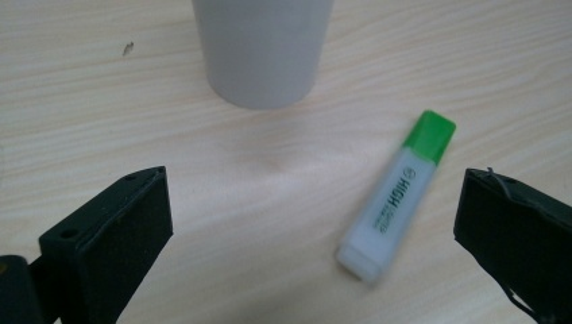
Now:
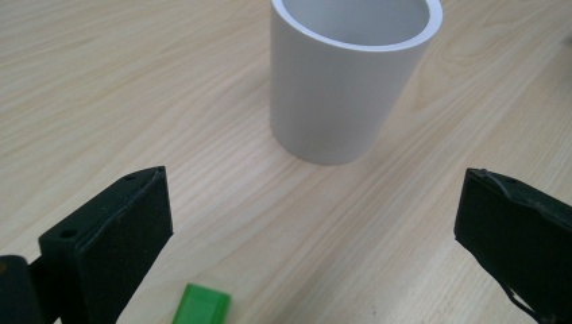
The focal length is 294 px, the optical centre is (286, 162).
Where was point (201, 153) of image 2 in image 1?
[425, 48]
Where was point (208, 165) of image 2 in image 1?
[431, 57]
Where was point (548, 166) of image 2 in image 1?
out of view
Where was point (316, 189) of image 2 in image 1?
[518, 99]
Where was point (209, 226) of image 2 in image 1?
[432, 92]
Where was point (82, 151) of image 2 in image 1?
[337, 21]
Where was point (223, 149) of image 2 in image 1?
[442, 51]
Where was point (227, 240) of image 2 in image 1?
[445, 105]
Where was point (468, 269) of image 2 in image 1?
out of view
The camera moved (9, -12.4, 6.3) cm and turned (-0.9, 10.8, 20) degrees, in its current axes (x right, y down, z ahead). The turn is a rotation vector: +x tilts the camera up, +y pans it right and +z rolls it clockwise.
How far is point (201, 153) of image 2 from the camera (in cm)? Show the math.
In image 1: (425, 48)
Lens distortion: small
Corrected for the turn = (425, 48) rotated by (0.9, -10.8, -20) degrees = (319, 19)
Parallax in y = 19 - 153 = -134 px
Pixels from centre = 19 - 162 = -143 px
Depth = (focal length * move down - pixels from centre * move ahead) / parallax = (294 * (-12.4) - (-143) * 6.3) / (-134) = (-3645.6 - (-900.9)) / (-134) = -2744.7 / (-134) = 20.5 cm
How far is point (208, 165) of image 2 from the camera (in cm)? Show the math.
In image 1: (431, 57)
Lens distortion: small
Corrected for the turn = (431, 57) rotated by (0.9, -10.8, -20) degrees = (327, 26)
Parallax in y = 26 - 165 = -139 px
Pixels from centre = 26 - 162 = -136 px
Depth = (focal length * move down - pixels from centre * move ahead) / parallax = (294 * (-12.4) - (-136) * 6.3) / (-139) = (-3645.6 - (-856.8)) / (-139) = -2788.8 / (-139) = 20.1 cm
